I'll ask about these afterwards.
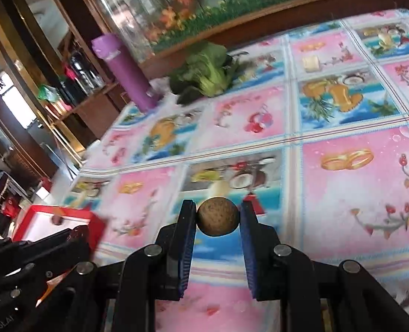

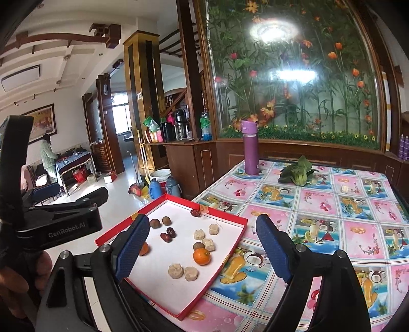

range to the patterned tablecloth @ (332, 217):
30.2 centimeters.
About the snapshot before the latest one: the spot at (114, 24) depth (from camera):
122.8 centimeters.
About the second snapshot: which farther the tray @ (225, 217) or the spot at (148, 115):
The spot at (148, 115).
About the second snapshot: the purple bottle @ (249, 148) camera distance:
60.6 centimeters.
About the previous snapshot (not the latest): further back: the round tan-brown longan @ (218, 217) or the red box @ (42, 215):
The red box.
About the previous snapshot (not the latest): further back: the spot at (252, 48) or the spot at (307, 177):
The spot at (252, 48).
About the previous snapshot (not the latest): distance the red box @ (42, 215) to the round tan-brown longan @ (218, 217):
46.2 centimeters.
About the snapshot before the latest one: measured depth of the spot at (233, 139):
29.4 centimeters.
